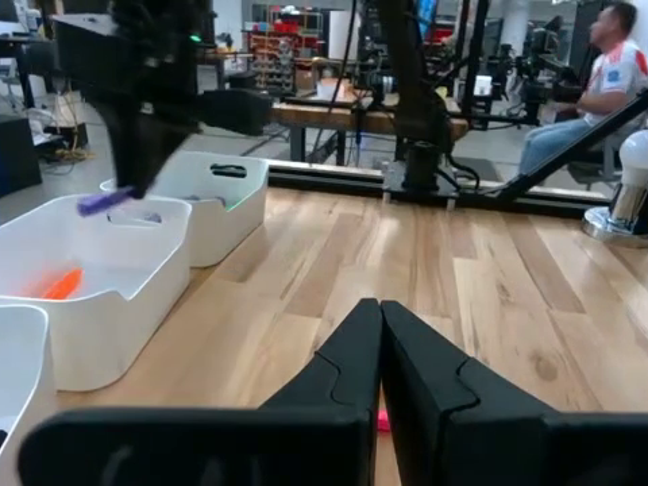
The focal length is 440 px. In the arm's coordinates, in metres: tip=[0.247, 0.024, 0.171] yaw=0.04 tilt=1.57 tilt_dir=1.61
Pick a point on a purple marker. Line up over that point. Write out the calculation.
Purple marker: pixel (111, 201)
Going straight down, the gripper lands: below the image
Gap right in the image ≈ -0.206 m
Gap up in the image ≈ 0.260 m
Image right, in the arm's axes = (cos(yaw), sin(yaw)) = (cos(0.04), sin(0.04)) = (0.999, 0.040)
Image up, in the arm's axes = (-sin(yaw), cos(yaw)) = (-0.040, 0.999)
Move = gap right * image right + gap up * image up = -0.206 * (0.999, 0.040) + 0.260 * (-0.040, 0.999) = (-0.216, 0.252) m
Target = tip + move = (0.247, 0.024) + (-0.216, 0.252) = (0.031, 0.276) m
Distance to move = sqrt((-0.216)^2 + 0.252^2) = 0.332 m
Lined up before the move (within 0.02 m)? 0.332 >= 0.02, so no
